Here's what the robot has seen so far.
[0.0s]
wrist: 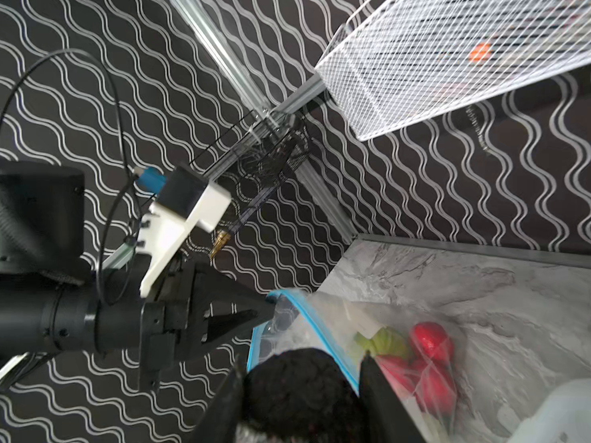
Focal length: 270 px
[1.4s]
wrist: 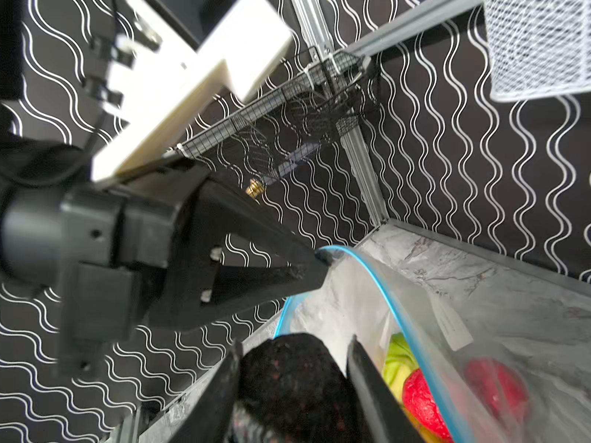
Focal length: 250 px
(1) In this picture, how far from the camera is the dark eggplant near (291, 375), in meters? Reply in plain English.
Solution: Looks like 0.083 m.
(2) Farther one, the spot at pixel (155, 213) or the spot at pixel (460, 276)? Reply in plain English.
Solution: It's the spot at pixel (460, 276).
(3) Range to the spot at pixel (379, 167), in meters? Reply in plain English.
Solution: Somewhere near 0.632 m.
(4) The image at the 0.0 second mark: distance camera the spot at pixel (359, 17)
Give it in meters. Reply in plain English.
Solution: Depth: 0.397 m.
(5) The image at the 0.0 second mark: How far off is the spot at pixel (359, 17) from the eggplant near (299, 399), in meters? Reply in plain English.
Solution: About 0.472 m.
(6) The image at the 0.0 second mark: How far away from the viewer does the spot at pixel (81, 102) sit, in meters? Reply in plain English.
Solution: Roughly 0.533 m.
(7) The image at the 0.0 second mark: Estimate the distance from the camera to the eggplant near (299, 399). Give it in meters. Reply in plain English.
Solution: Approximately 0.079 m.
